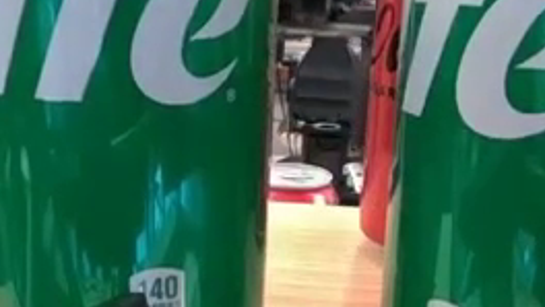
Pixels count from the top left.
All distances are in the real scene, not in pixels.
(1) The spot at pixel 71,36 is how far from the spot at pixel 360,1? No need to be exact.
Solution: ~13 in
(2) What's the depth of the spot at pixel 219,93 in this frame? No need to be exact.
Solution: ~5 in
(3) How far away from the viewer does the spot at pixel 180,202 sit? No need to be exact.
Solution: ~5 in
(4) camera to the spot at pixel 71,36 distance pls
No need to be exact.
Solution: ~5 in
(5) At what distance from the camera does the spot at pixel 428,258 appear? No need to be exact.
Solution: ~5 in
